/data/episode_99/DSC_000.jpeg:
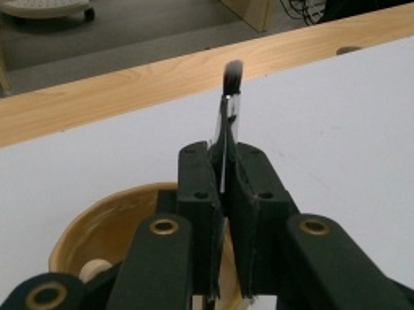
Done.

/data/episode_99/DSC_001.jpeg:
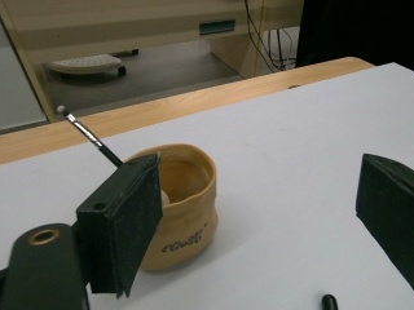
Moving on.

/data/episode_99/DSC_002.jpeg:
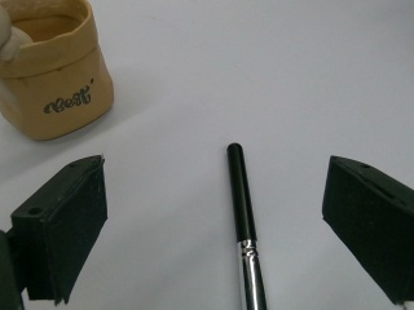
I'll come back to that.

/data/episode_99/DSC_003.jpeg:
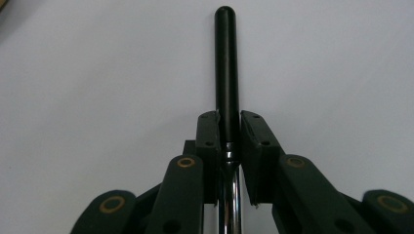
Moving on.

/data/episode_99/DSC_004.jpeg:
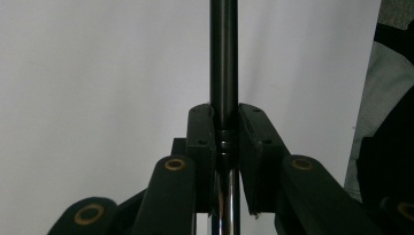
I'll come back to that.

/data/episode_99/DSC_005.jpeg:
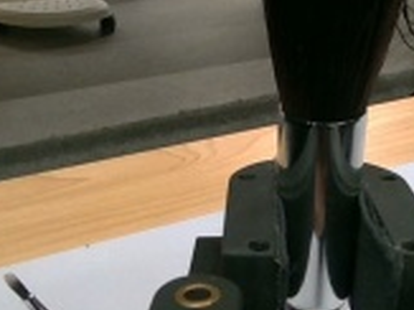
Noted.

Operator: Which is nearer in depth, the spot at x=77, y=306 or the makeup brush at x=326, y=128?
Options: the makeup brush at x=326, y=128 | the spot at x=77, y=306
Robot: the makeup brush at x=326, y=128
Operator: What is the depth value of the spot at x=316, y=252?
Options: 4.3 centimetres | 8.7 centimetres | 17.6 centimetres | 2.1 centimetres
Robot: 8.7 centimetres
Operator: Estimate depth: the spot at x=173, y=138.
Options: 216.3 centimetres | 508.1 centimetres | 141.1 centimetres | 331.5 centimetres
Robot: 141.1 centimetres
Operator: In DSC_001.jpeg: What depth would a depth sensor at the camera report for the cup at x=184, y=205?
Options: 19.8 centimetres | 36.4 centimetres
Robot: 19.8 centimetres
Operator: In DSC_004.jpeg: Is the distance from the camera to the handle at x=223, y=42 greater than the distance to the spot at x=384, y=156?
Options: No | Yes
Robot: No
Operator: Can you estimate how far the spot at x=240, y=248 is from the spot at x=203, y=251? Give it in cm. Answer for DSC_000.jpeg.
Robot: 1.1 centimetres
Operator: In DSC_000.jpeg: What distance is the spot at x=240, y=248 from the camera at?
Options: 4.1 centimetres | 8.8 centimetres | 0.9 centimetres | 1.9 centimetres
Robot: 8.8 centimetres
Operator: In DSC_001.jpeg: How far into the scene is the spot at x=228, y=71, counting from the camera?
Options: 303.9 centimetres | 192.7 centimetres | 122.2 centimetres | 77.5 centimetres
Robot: 192.7 centimetres
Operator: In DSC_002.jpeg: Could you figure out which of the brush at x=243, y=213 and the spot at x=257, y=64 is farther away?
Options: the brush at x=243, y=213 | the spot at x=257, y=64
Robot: the spot at x=257, y=64
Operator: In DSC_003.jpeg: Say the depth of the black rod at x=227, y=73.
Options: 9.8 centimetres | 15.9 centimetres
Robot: 9.8 centimetres
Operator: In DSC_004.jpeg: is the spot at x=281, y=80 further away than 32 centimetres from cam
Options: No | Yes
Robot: No
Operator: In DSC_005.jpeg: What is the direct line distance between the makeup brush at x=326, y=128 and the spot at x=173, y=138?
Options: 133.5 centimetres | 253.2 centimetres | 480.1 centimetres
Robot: 133.5 centimetres
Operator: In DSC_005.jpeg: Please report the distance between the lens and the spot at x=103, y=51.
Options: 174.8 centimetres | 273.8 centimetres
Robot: 174.8 centimetres
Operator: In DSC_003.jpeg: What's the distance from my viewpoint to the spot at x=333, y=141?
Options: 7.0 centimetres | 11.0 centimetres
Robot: 11.0 centimetres
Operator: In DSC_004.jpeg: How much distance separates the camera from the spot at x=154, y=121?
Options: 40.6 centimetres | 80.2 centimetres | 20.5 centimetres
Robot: 20.5 centimetres
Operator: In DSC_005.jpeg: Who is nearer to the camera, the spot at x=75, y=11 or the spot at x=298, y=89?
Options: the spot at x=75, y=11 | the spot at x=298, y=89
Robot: the spot at x=298, y=89
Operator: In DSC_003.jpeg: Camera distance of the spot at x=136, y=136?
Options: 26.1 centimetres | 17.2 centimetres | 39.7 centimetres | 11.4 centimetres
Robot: 11.4 centimetres
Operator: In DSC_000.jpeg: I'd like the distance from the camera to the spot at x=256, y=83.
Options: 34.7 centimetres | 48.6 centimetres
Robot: 34.7 centimetres
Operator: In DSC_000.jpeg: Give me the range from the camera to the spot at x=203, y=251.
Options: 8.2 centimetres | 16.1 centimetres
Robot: 8.2 centimetres
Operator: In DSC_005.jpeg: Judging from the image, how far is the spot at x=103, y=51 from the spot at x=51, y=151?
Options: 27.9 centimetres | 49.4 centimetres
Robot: 49.4 centimetres
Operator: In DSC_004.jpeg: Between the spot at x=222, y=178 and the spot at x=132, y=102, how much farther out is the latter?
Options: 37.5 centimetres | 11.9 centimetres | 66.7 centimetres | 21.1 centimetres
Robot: 11.9 centimetres
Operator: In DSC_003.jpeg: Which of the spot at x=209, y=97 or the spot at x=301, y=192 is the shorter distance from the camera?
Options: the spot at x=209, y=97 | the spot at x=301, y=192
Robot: the spot at x=301, y=192
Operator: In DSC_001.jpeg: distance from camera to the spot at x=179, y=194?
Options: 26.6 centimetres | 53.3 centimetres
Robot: 26.6 centimetres
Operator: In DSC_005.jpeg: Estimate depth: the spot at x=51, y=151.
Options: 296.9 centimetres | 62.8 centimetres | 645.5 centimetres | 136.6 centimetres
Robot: 136.6 centimetres
